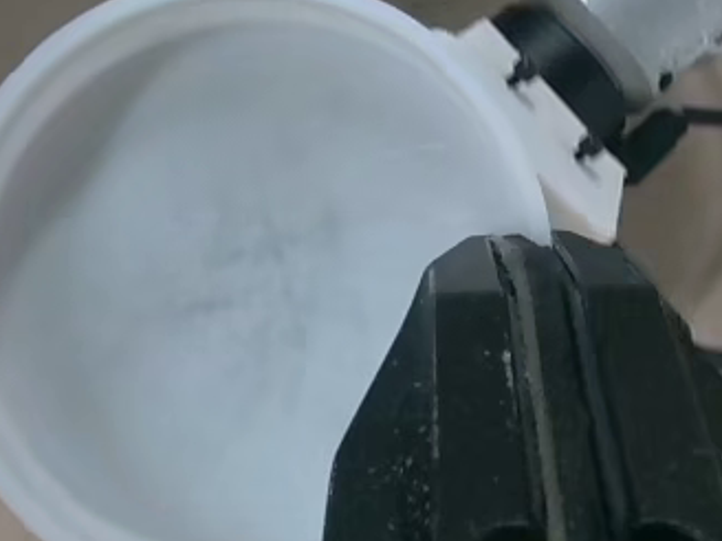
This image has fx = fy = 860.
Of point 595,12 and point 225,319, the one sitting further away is point 595,12.
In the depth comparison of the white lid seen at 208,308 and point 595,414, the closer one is point 595,414.
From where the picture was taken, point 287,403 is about 0.11 meters away.
